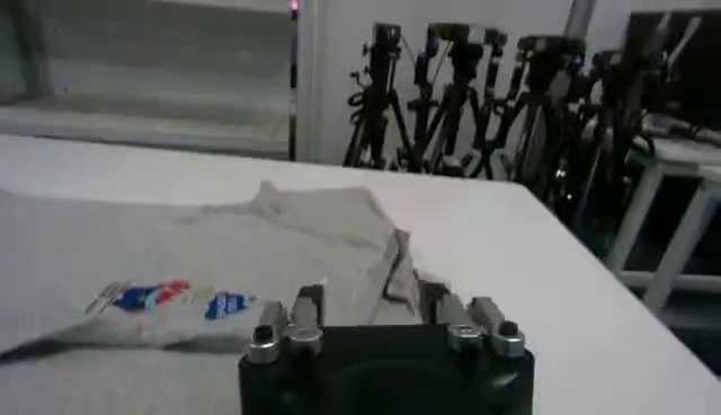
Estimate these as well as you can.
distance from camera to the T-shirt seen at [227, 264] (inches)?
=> 15.5 in
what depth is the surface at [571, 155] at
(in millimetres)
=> 1259 mm
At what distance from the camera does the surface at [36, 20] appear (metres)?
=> 1.231 m
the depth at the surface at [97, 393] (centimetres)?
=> 24.7 cm
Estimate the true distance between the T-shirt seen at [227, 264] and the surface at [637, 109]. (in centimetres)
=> 140.3 cm
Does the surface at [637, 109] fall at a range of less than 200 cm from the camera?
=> yes
